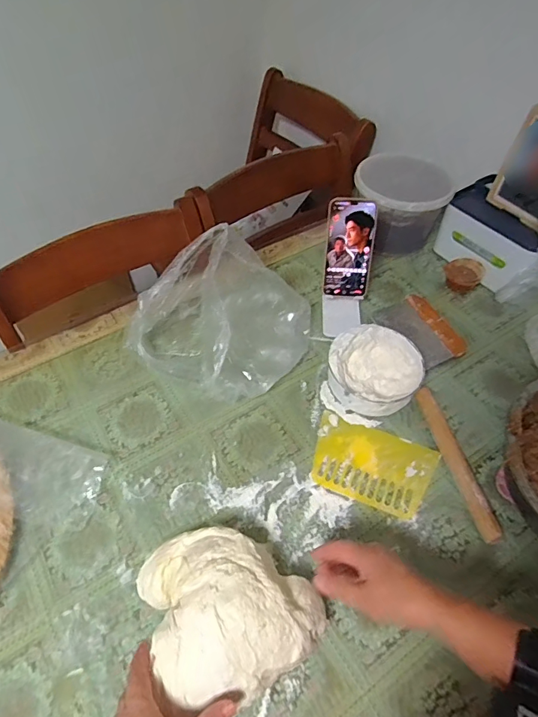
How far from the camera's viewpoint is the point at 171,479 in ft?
2.02

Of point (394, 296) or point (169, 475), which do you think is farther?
point (394, 296)

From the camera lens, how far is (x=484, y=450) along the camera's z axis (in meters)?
0.65

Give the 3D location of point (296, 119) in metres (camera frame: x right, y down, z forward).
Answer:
(0.075, -0.646, 1.212)

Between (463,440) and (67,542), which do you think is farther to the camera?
(463,440)

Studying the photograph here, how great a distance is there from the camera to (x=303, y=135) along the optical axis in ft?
4.07

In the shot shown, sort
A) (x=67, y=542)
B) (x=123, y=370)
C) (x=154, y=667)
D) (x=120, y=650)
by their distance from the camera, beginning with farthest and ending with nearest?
(x=123, y=370)
(x=67, y=542)
(x=120, y=650)
(x=154, y=667)

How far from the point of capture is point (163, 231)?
84.2 cm

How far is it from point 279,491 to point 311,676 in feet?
0.68

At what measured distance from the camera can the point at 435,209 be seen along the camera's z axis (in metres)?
0.83

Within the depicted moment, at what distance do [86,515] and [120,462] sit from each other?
0.08 metres

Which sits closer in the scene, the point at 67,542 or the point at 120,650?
the point at 120,650

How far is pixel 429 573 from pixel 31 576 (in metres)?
0.48

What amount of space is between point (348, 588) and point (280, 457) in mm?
225

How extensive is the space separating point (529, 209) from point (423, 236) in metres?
0.18

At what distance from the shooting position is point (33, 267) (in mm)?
744

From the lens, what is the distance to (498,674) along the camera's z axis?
36.5 centimetres

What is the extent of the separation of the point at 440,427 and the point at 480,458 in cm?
7.2

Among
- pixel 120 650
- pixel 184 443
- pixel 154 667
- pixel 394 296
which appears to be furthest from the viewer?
pixel 394 296

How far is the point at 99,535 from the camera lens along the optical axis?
0.57 metres

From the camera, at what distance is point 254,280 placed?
2.412 feet

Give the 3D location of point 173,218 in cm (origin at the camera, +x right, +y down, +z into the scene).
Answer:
(-17.9, -26.4, 84.0)

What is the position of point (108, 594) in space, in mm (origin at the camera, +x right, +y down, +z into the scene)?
(-188, 277, 526)
